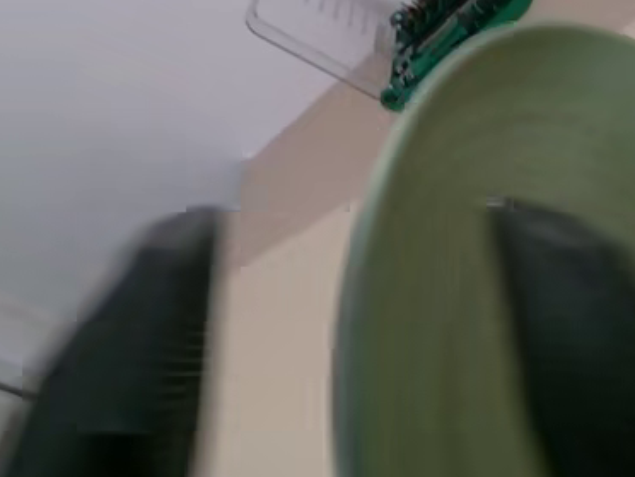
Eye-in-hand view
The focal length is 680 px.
closer to camera: the spot at (506, 19) or the spot at (161, 52)? Tell me briefly.
Answer: The spot at (506, 19) is closest.
Which one is more in the foreground, the spot at (381, 187) or the spot at (233, 163)? Tell me briefly.
Answer: The spot at (381, 187) is in front.
From this vantage point, how far off is the spot at (285, 84)? Tell me briefly.
Answer: About 0.781m from the camera.
depth of the spot at (499, 31)
Tell me briefly.
Answer: I'd estimate 0.139m.
At what distance from the camera does the spot at (17, 60) appear? Tell me briefly.
Answer: The depth is 0.807m.
Kindly provide the distance between the spot at (17, 60) and the spot at (285, 84). Tell me briefly.
Answer: It comes to 0.340m.
Length of the straight line joining the spot at (499, 31) and the spot at (233, 163)? Tell me briefly.
Answer: Approximately 0.801m.
